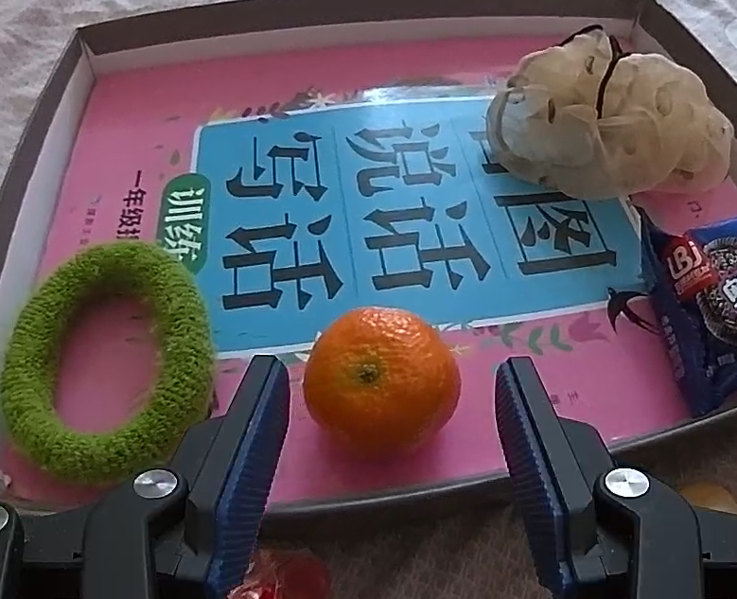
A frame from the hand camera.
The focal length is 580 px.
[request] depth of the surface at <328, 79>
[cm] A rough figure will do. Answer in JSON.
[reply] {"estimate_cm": 26}
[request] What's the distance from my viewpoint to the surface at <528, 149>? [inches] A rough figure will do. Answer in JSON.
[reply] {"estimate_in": 8}
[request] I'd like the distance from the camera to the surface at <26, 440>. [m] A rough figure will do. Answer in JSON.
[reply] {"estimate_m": 0.14}
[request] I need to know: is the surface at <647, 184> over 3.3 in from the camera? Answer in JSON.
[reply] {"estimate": true}
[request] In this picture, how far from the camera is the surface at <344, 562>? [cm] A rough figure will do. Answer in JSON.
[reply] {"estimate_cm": 15}
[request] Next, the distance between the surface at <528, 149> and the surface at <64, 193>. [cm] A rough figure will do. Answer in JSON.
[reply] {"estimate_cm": 19}
